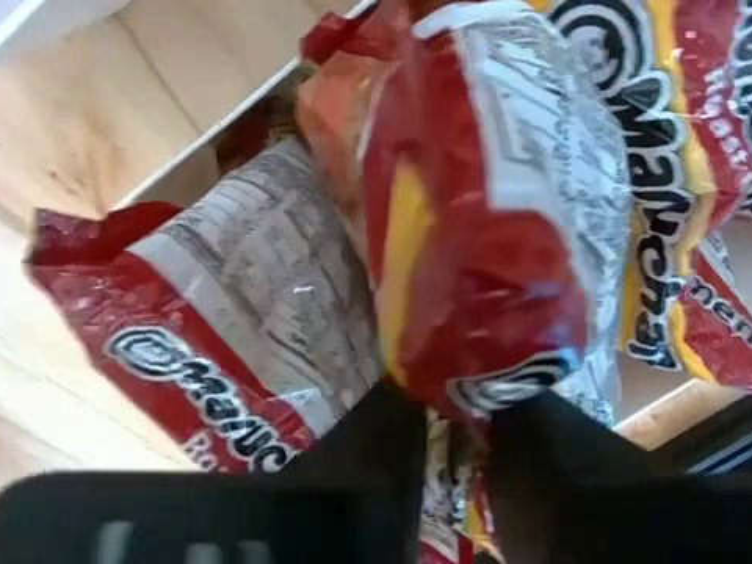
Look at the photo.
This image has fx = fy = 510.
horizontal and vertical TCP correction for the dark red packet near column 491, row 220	0.001m right and 0.040m up
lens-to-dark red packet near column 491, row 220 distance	0.066m
